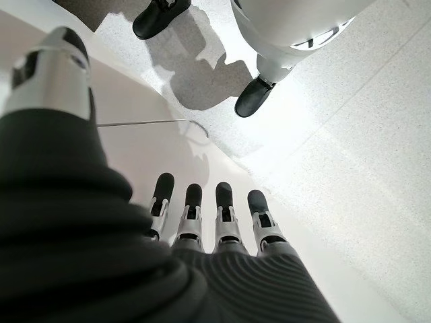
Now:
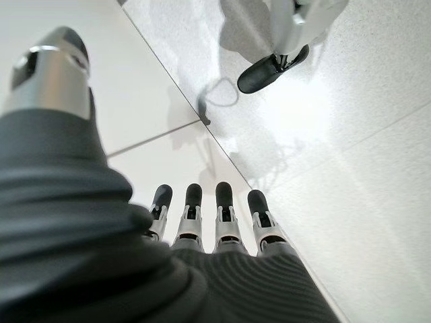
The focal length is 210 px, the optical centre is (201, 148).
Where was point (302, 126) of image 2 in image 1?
[283, 109]
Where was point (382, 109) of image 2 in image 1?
[347, 77]
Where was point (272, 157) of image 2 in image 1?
[264, 145]
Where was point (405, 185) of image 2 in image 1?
[389, 140]
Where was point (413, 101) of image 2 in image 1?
[370, 64]
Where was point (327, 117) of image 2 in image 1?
[302, 96]
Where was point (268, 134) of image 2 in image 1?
[254, 124]
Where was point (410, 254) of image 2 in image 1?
[416, 205]
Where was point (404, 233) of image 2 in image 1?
[404, 186]
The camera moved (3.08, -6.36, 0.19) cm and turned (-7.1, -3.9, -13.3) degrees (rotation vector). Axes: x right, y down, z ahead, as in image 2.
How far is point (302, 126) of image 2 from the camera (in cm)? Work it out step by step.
Match in image 1: (283, 109)
Lens distortion: small
With the camera's turn undone = (283, 109) rotated by (7.1, 3.9, 13.3) degrees = (313, 103)
Shift in y = 103 - 126 = -23 px
Pixels from centre = 103 - 148 = -45 px
Depth = (focal length * move down - pixels from centre * move ahead) / shift = (210 * (-6.36) - (-45) * 0.19) / (-23) = (-1335.6 - (-8.55)) / (-23) = -1327.05 / (-23) = 57.7 cm
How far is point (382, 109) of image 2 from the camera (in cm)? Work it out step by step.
Match in image 1: (347, 77)
Lens distortion: too large to triangulate
Depth: about 53.5 cm
